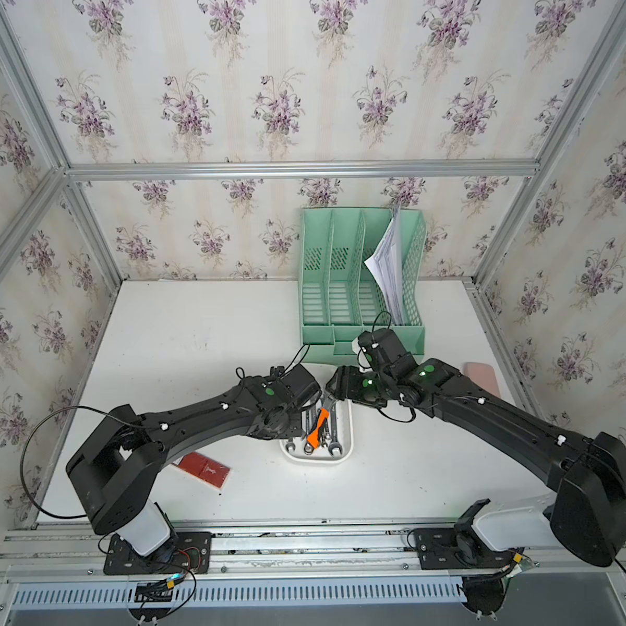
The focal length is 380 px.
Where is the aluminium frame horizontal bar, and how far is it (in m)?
(135, 166), 0.974 m
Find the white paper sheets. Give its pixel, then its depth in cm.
(384, 260), 90.9 cm
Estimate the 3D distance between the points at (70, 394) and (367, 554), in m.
0.818
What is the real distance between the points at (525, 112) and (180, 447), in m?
1.031
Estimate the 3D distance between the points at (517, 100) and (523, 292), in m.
0.493
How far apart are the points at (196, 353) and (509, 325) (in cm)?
92.7
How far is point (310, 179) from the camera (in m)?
1.034
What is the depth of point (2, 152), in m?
0.775
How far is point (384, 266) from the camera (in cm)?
91.7
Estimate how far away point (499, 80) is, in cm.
84.5
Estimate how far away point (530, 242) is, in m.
1.043
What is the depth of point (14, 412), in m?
0.809
